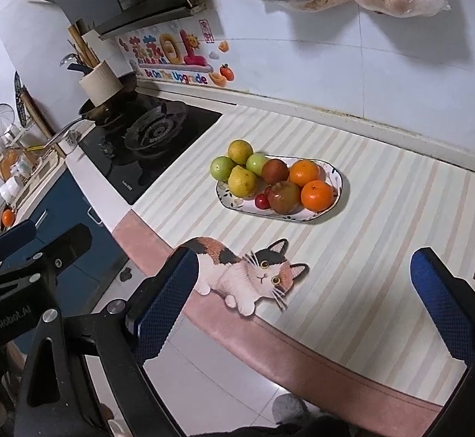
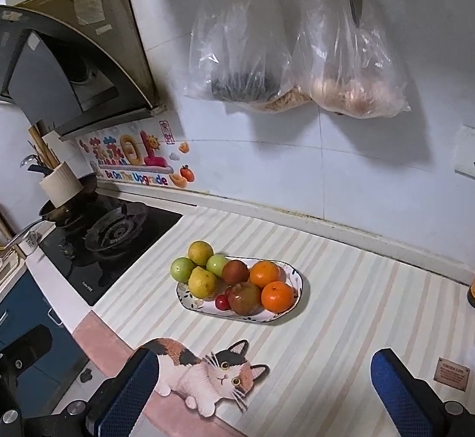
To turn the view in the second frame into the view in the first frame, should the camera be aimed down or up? Down
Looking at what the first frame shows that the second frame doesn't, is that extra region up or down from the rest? Down
